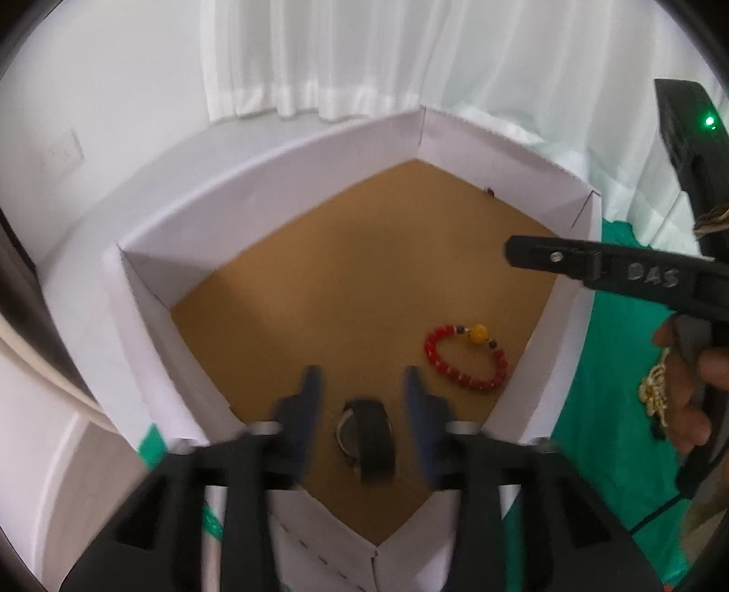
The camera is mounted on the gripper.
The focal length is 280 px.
The white box at <270, 180> lies at roughly 26.5 centimetres from the camera.
Judging by eye, the white curtain at <340, 57> is 46.7 centimetres from the camera.
The distance separating the white box at <270, 180> and the spot at <433, 436> is roughly 27.5 centimetres.
Measured from the camera, the spot at <433, 436> is 7.5 centimetres away.
